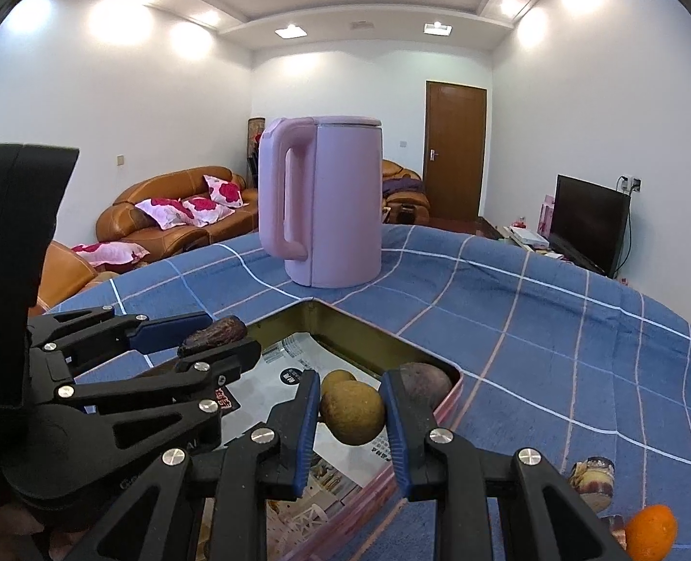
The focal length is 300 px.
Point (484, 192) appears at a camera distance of 388.2 centimeters.
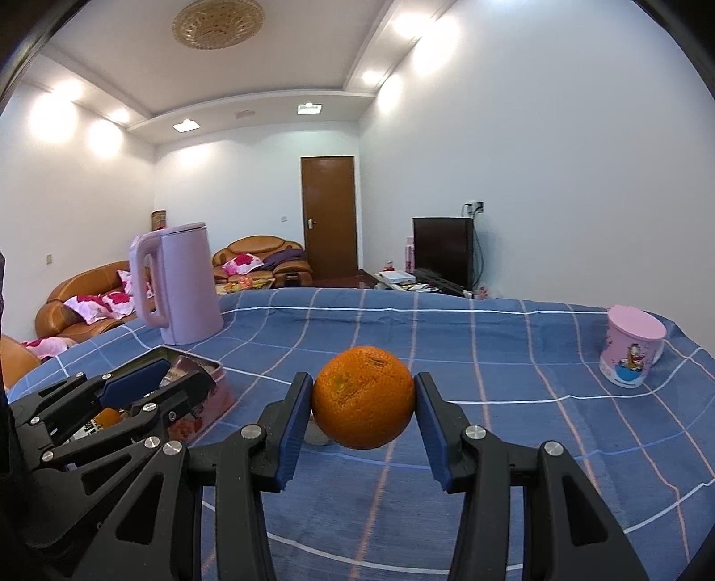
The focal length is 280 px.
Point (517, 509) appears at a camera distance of 13.0 centimeters.
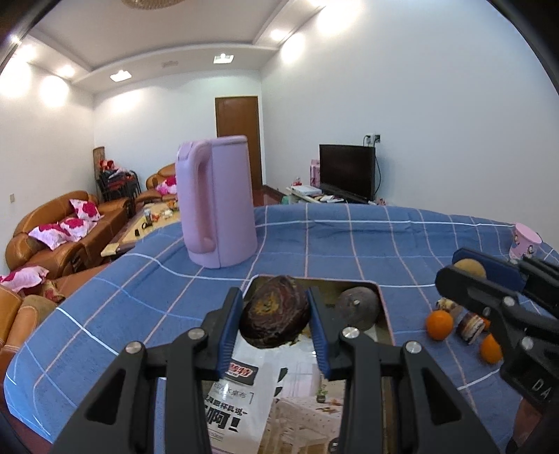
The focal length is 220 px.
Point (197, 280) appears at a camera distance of 32.3 centimeters.
